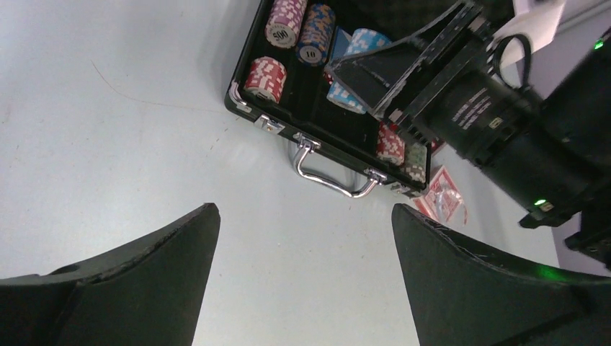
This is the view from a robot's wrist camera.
1. Pick the farther one: pixel (58, 93) or pixel (56, 312). Return JSON.
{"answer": "pixel (58, 93)"}
2. Is pixel (208, 180) or is pixel (137, 266) the farther one from the camera? Return JSON.
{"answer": "pixel (208, 180)"}
3. Which is the more faraway one, pixel (367, 86) or pixel (381, 264)? Return JSON.
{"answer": "pixel (381, 264)"}
4. Checking: how far is pixel (537, 176) from pixel (56, 312)? (in centimeters) Return JSON.
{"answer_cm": 23.3}
5. Guess how far pixel (537, 176) is from the lens. (in centimeters) Return JSON.
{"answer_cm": 19.1}
6. Let me check the distance from pixel (381, 264) to pixel (137, 266). (in centimeters) Return JSON.
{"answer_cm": 36.4}
